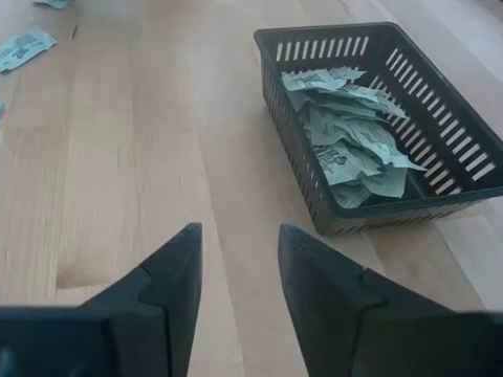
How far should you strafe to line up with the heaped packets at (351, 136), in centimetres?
7.8 cm to the right or so.
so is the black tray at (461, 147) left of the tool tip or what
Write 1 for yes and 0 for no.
0
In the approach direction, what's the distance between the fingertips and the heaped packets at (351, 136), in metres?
0.116 m along the approach axis.
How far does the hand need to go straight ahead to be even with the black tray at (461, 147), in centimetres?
The black tray at (461, 147) is 10.6 cm ahead.
